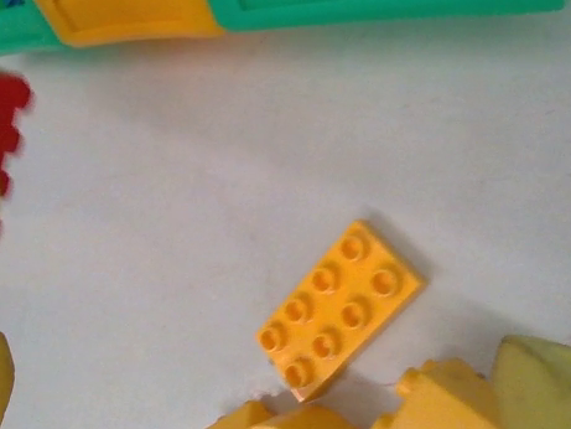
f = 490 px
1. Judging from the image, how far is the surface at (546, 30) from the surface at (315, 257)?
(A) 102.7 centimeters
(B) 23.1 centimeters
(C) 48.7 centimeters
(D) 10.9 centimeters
D
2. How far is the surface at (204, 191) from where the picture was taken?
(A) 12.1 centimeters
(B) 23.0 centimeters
B
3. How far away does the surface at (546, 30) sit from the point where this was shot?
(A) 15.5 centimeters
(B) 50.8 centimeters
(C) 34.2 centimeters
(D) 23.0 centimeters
A
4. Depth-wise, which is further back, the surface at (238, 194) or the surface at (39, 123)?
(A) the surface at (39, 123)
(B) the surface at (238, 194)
A
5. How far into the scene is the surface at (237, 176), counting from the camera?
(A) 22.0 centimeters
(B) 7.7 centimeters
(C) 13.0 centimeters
A
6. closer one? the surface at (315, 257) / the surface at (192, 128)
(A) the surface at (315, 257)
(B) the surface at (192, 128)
A
